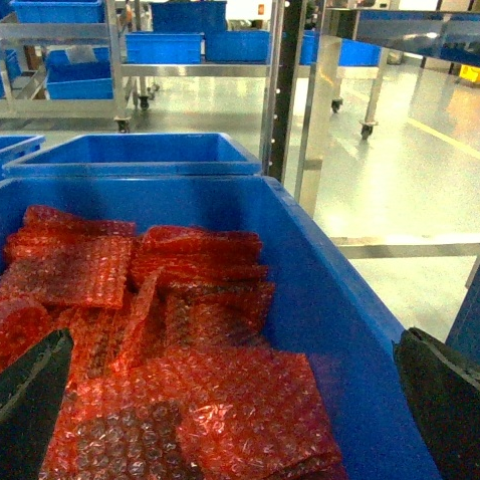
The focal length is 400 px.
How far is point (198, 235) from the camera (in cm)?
44.8
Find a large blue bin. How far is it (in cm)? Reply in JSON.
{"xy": [97, 155], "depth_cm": 96.1}
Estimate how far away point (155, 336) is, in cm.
33.2
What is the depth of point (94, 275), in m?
0.399
